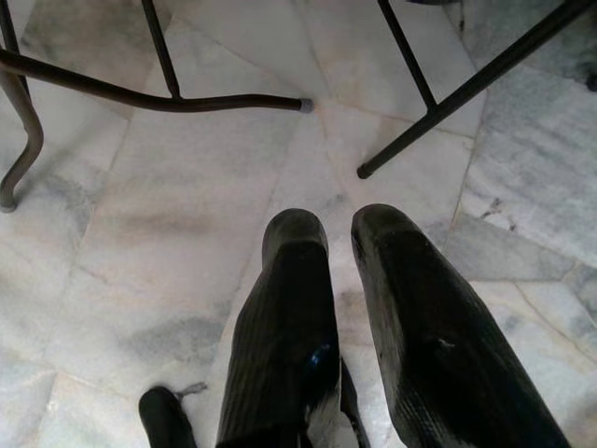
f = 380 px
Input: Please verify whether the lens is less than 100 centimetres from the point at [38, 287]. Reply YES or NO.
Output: YES
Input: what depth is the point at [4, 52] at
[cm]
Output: Close to 40 centimetres.
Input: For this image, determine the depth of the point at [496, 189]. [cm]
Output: Its depth is about 65 centimetres.
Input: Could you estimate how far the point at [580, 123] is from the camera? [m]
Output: The depth is 0.65 metres.
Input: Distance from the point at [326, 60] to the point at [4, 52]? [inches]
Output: The distance is about 20 inches.
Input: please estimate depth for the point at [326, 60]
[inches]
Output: I'd estimate 28 inches.
